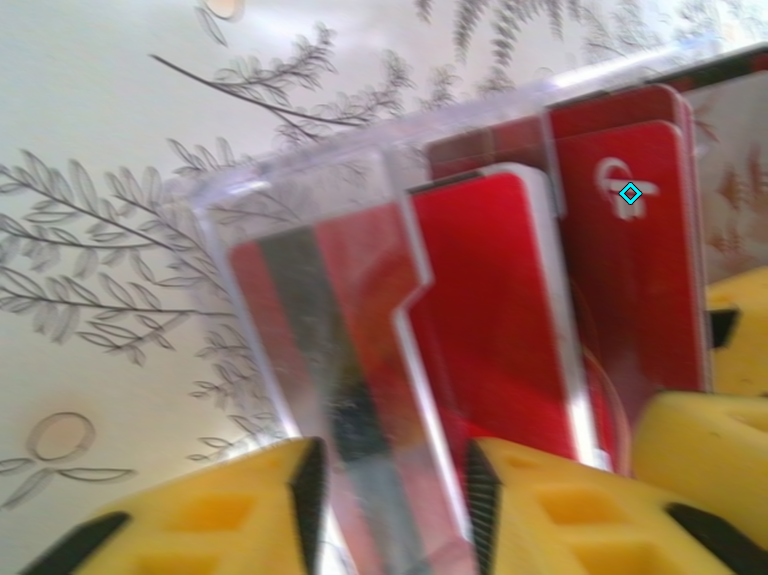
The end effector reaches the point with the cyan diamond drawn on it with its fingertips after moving 4cm right, 5cm up and 1cm forward.
